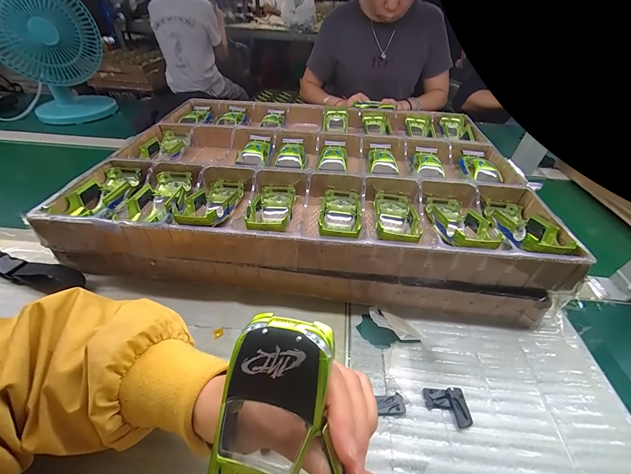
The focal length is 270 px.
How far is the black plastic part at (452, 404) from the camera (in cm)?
27.0
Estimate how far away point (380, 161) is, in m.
0.481
